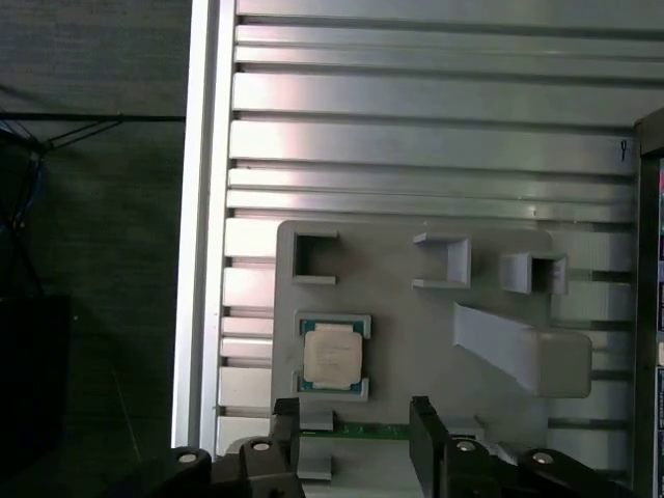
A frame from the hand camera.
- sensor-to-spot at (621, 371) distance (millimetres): 328
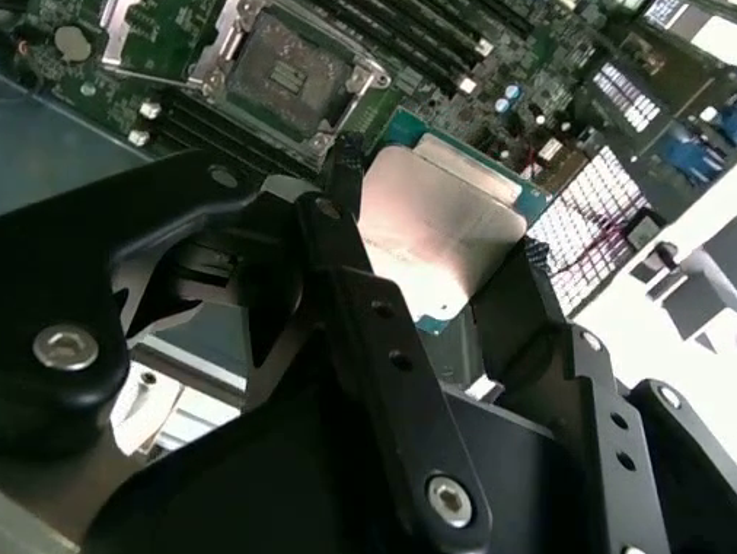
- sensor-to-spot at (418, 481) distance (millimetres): 62
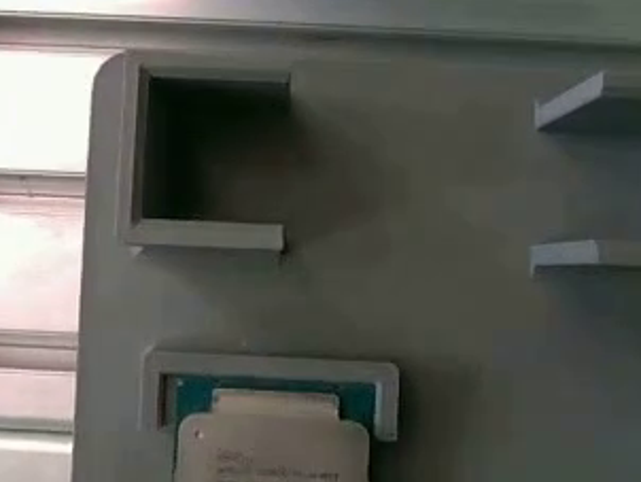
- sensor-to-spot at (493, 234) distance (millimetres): 208
